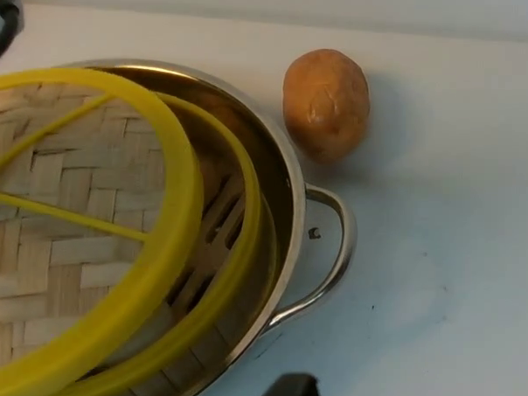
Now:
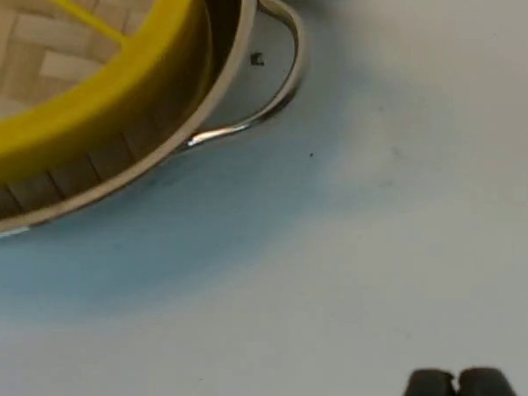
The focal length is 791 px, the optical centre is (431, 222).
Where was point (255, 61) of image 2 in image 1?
[312, 235]
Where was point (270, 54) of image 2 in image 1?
[323, 227]
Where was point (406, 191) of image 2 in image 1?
[461, 323]
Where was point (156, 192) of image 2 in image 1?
[250, 366]
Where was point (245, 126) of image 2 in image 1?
[314, 298]
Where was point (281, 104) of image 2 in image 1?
[340, 271]
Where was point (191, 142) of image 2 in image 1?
[272, 321]
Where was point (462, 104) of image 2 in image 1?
[496, 236]
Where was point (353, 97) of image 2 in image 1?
[401, 249]
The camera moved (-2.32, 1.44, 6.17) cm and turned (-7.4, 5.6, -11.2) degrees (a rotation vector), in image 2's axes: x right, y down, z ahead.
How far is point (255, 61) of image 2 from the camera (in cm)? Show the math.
Match in image 1: (312, 235)
Lens distortion: small
With the camera's turn undone = (312, 235) rotated by (7.4, -5.6, 11.2) degrees = (240, 100)
Parallax in y = 100 - 61 = 39 px
Pixels from centre = 100 - 222 = -122 px
Depth = (focal length × move down - pixels from centre × move ahead) / parallax = (791 × 1.44 - (-122) × 6.17) / 39 = (1139.04 - (-752.74)) / 39 = 1891.78 / 39 = 48.5 cm
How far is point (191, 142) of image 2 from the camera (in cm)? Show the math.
Match in image 1: (272, 321)
Lens distortion: small
With the camera's turn undone = (272, 321) rotated by (7.4, -5.6, 11.2) degrees = (184, 179)
Parallax in y = 179 - 142 = 37 px
Pixels from centre = 179 - 222 = -43 px
Depth = (focal length × move down - pixels from centre × move ahead) / parallax = (791 × 1.44 - (-43) × 6.17) / 37 = (1139.04 - (-265.31)) / 37 = 1404.35 / 37 = 38.0 cm
